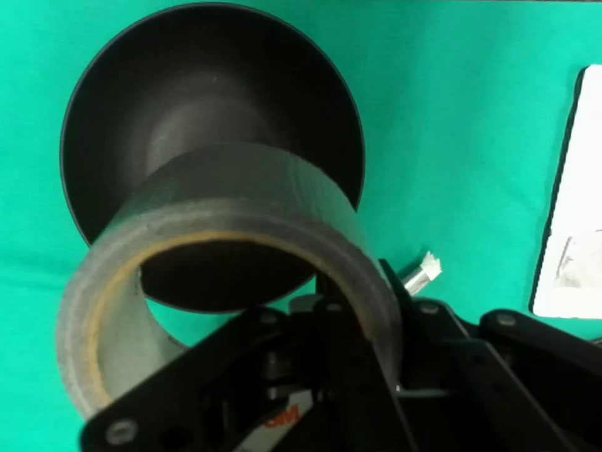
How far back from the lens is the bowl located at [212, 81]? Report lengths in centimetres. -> The bowl located at [212, 81] sits about 28.9 centimetres away.
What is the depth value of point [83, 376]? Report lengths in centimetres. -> Roughly 12.9 centimetres from the viewpoint.
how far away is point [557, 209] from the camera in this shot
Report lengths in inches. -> That's 14.8 inches.
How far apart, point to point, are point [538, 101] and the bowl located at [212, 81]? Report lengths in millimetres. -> About 239 millimetres, straight-line.
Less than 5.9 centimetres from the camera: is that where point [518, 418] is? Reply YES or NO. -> NO.
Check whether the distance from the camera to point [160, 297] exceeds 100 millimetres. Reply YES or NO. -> YES.
